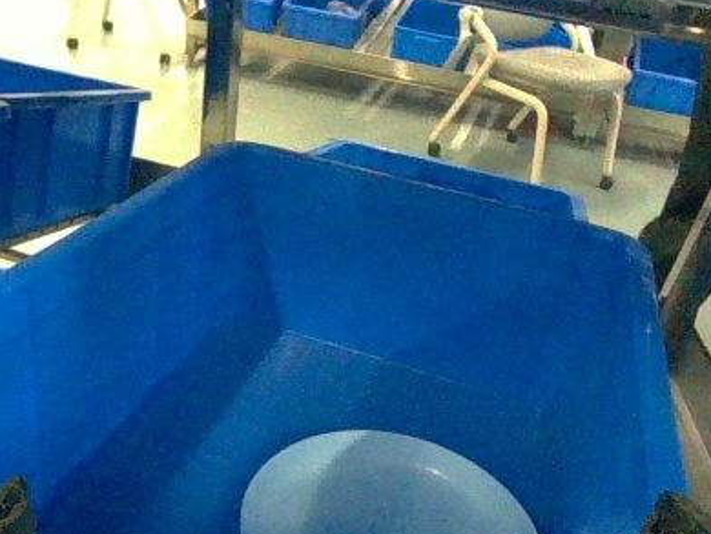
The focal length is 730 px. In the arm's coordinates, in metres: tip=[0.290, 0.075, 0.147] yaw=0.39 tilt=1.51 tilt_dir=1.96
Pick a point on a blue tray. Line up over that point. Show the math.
Blue tray: at (152, 518)
Where the gripper would land: below the image
Error right in the image ≈ -0.062 m
Error up in the image ≈ 0.251 m
Image right, in the arm's axes = (cos(yaw), sin(yaw)) = (cos(0.39), sin(0.39)) = (0.925, 0.380)
Image up, in the arm's axes = (-sin(yaw), cos(yaw)) = (-0.380, 0.925)
Move = error right · image right + error up · image up = -0.062 · (0.925, 0.380) + 0.251 · (-0.380, 0.925) = (-0.153, 0.209) m
Target = tip + move = (0.290, 0.075) + (-0.153, 0.209) = (0.137, 0.284) m
Length of the move = √((-0.153)² + 0.209²) = 0.259 m
Lined up before the move (within 0.02 m)? 0.259 ≥ 0.02, so no
